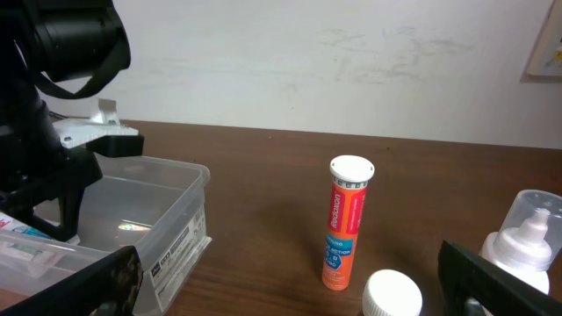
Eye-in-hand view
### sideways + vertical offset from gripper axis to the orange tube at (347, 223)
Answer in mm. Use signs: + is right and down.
[57, 78]

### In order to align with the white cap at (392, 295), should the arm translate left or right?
right

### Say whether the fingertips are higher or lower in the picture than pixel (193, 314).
higher

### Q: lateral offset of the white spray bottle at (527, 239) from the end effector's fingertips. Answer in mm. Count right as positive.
159

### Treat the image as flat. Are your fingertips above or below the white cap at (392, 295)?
above

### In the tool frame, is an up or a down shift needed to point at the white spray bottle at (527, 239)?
down

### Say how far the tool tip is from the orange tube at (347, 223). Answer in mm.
155

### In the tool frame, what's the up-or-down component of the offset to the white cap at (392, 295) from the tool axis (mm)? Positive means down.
58

